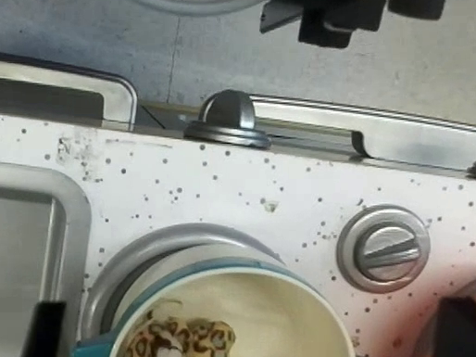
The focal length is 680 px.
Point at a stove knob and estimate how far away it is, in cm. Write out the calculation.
Location: (385, 235)
Edge pixels: (337, 248), (430, 248)
Size in pixels = 430 - 337 = 93 px
Physical size: about 5.4 cm
Depth = focal length * physical size / size in pixels = 680 * 5.4 / 93 = 39.5 cm
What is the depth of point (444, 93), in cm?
96.0
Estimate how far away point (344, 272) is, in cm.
40.8
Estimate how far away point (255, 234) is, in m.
0.405
